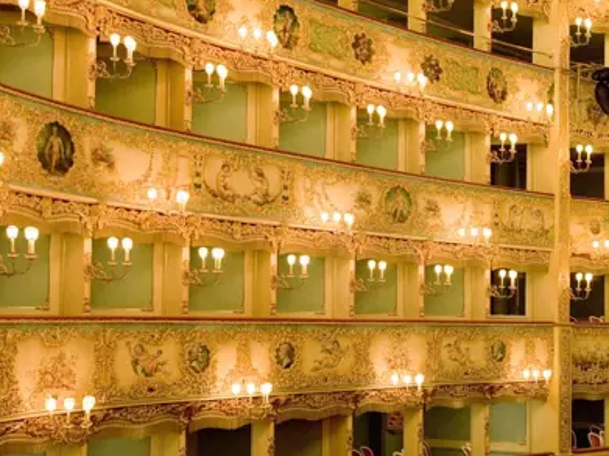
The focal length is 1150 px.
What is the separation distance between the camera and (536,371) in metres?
21.5

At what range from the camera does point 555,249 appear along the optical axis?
2206cm

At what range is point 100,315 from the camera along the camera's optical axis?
14223mm

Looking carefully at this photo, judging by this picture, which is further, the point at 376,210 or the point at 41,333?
the point at 376,210

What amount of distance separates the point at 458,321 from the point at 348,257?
9.19 ft

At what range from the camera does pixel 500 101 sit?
2141 centimetres

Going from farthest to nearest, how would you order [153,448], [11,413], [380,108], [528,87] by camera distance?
1. [528,87]
2. [380,108]
3. [153,448]
4. [11,413]

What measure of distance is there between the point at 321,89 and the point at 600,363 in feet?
28.4

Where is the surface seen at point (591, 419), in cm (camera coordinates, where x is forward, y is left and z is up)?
(2693, -677, -453)

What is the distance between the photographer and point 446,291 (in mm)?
21819

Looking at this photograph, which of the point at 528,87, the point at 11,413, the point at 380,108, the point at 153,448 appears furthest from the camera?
the point at 528,87

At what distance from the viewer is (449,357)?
20.0 m

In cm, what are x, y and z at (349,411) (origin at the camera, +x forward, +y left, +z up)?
(1812, -72, -291)

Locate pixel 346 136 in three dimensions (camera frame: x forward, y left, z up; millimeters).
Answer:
(19064, -701, 1531)

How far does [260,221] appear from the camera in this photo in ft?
55.3

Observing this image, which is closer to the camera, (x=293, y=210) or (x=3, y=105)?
(x=3, y=105)

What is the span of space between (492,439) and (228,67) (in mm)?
10085

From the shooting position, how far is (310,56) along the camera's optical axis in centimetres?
1804

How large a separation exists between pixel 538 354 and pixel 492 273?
2.28 metres

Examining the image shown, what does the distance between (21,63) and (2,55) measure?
0.25m

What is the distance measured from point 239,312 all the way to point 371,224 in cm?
286

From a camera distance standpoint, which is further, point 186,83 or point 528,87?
point 528,87

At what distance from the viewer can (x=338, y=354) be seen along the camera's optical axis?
58.5 ft
